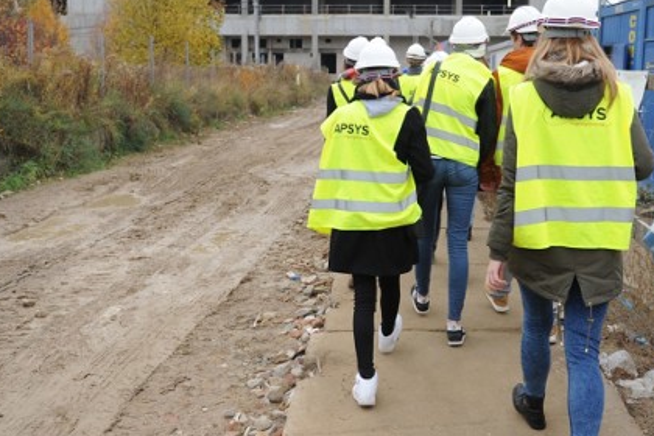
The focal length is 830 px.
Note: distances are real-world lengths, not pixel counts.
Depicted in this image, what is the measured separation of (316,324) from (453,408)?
6.47ft

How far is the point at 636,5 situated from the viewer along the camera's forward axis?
11.5m

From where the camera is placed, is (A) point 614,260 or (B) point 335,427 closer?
(A) point 614,260

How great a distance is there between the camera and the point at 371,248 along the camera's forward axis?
4.23 meters

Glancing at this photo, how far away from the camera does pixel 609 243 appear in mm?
3167

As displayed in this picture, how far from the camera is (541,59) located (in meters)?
3.26

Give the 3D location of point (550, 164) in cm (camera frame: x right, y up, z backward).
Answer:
(87, 21, -321)

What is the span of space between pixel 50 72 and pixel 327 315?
418 inches

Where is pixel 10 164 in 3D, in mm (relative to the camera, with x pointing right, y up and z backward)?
(-4738, 807, -12549)

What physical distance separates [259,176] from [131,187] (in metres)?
2.26

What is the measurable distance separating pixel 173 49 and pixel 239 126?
2120 cm

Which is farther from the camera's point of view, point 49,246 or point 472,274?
point 49,246

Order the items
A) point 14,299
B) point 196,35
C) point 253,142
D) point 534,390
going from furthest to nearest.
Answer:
point 196,35 > point 253,142 > point 14,299 > point 534,390

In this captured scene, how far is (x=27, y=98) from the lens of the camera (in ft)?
44.5

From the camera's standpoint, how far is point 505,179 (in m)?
3.38

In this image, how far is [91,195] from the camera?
1189 cm

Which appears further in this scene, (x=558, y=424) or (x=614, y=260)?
(x=558, y=424)

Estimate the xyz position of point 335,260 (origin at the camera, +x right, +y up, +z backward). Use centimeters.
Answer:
(4, -22, -425)

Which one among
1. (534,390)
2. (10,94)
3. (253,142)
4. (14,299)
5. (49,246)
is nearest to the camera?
(534,390)

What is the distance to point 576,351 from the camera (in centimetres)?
322

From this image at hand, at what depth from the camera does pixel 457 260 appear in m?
5.08

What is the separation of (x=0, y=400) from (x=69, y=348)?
34.8 inches

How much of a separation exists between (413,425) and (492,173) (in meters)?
1.92
